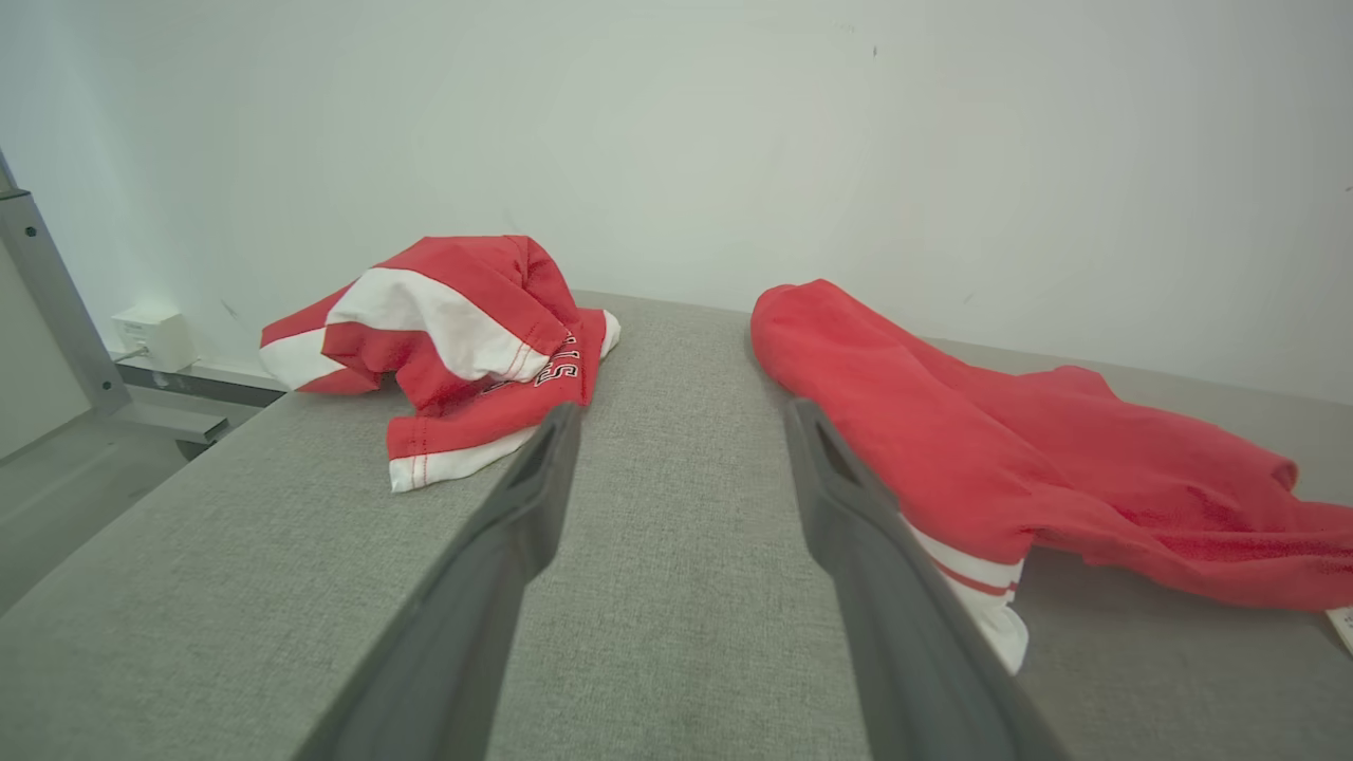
Would the centre of the photo get closer to the garment at (458,318) if the garment at (458,318) were nudged slightly rightward?
Yes.

Laying a cloth over one half of the frame, left or right, which half leaves the small white box at (152,329) covered?
Left.

If the small white box at (152,329) were pushed a little toward the right edge of the frame, would it get farther from the centre?
No.

